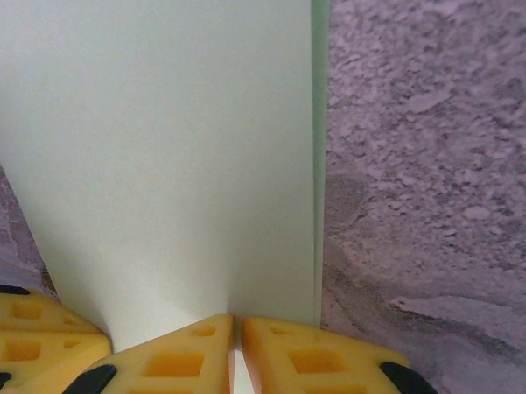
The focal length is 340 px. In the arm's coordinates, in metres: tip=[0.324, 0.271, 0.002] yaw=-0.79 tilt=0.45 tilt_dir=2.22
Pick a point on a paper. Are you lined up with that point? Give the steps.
Paper: pixel (147, 112)
Going straight down, the gripper lands at: (250, 327)
Offset right in the picture ≈ -0.022 m
Offset up in the picture ≈ 0.057 m
Picture right, in the arm's axes = (cos(yaw), sin(yaw)) = (cos(-0.79), sin(-0.79)) = (0.704, -0.710)
Picture up, in the arm's axes = (-sin(yaw), cos(yaw)) = (0.710, 0.704)
Move = offset right × picture right + offset up × picture up = -0.022 × (0.704, -0.710) + 0.057 × (0.710, 0.704) = (0.025, 0.056) m
Target = tip + move = (0.324, 0.271) + (0.025, 0.056) = (0.349, 0.327) m
Distance to move = √(0.025² + 0.056²) = 0.061 m
Lined up (within 0.02 m)? 0.061 ≥ 0.02, so no
